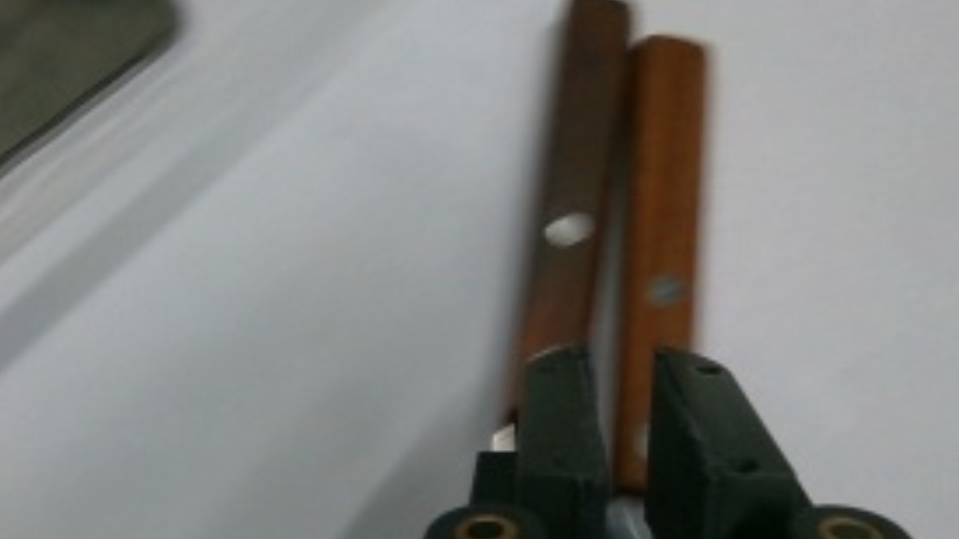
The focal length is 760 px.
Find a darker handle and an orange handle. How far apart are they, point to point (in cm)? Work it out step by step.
Darker handle: pixel (575, 169), depth: about 14.3 cm
Orange handle: pixel (663, 169), depth: about 14.4 cm
Difference across the image: about 1.7 cm
Depth difference = 14.4 - 14.3 = 0.1 cm
Straight-line distance = sqrt(difference across the image^2 + depth difference^2) = sqrt(1.7^2 + 0.1^2) = 1.7 cm
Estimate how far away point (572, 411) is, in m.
0.089
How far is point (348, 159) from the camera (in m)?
0.152
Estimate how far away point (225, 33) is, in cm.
16.2
